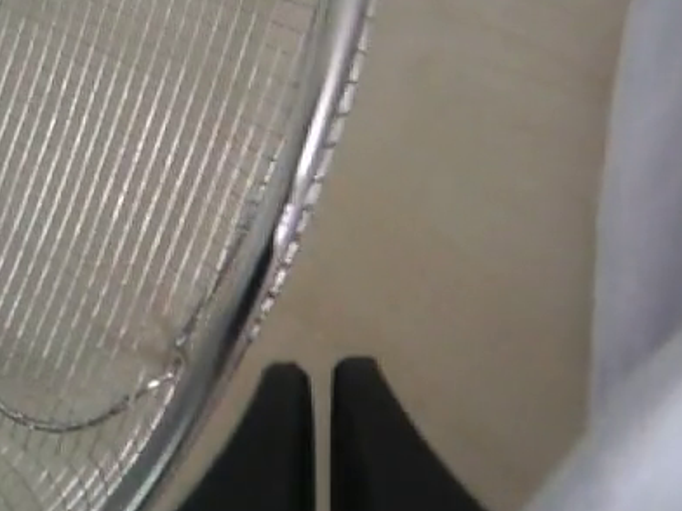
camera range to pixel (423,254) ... 7.8 inches.
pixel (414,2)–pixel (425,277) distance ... 2.6 inches.
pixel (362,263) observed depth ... 8.2 inches.
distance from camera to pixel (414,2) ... 8.1 inches.
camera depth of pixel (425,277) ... 7.8 inches.
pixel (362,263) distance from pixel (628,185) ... 2.5 inches.
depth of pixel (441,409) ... 7.6 inches.
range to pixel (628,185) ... 6.8 inches.
